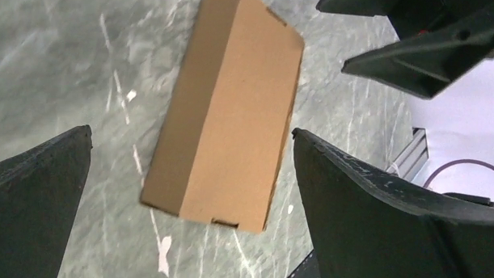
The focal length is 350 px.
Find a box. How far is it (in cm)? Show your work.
Location: (227, 111)
Edge pixels: (199, 222), (262, 2)
Size in the image = sqrt((262 - 199)^2 + (222 - 2)^2) = 229 px
Actual size: about 17.9 cm
Depth = focal length * actual size / size in the image = 350 * 17.9 / 229 = 27.4 cm
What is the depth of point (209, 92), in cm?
25.4
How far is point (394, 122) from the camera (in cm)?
62.2
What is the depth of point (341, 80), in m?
0.490
